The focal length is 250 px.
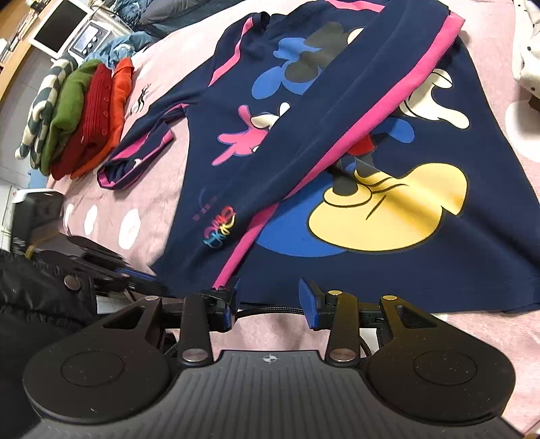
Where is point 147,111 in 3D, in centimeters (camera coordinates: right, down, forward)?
(-27.2, -24.1, 47.8)

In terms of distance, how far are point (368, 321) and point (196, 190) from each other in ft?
1.010

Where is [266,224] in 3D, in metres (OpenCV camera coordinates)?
(-0.004, 0.003, 0.268)

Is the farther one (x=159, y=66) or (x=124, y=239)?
(x=159, y=66)

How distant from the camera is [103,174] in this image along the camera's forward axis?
440 millimetres

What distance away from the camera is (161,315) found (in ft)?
0.266

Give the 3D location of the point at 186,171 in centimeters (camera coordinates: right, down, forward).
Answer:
(-12.9, -7.6, 37.0)

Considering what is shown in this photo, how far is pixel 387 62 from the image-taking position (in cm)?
20.3

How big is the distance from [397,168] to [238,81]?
0.295m

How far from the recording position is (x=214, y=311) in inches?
3.52

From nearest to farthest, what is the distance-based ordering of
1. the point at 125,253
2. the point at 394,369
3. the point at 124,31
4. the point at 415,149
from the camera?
1. the point at 394,369
2. the point at 415,149
3. the point at 125,253
4. the point at 124,31

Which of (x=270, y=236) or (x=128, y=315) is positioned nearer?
(x=128, y=315)

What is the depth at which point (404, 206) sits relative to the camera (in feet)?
0.657

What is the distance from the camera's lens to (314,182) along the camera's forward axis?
253mm

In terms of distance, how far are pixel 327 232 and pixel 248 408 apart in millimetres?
205

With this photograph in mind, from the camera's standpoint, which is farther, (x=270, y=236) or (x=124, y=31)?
(x=124, y=31)

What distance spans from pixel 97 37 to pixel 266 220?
1443 mm

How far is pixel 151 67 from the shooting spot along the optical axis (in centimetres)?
59.9

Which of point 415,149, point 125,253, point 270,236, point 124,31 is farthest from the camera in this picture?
point 124,31

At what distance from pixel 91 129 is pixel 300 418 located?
0.644m

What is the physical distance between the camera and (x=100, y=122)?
47.4cm

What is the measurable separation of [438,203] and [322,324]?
160 millimetres

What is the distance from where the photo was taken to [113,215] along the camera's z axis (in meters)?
0.455
